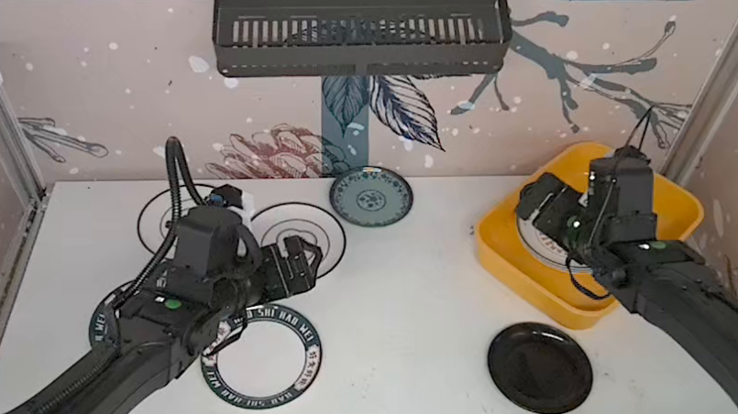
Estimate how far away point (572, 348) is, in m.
0.983
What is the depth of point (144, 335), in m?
0.595
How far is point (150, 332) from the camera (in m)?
0.599
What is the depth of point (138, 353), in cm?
57.1
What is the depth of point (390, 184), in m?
1.221
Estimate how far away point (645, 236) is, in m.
0.704
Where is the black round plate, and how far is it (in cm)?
(533, 365), 118.2 cm
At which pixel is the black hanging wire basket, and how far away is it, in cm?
(288, 27), 107.8 cm
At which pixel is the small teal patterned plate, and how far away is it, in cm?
(365, 196), 120.9 cm
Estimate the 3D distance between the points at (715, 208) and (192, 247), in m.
0.923
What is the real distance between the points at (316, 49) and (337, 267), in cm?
35.3
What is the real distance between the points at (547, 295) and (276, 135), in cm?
53.9
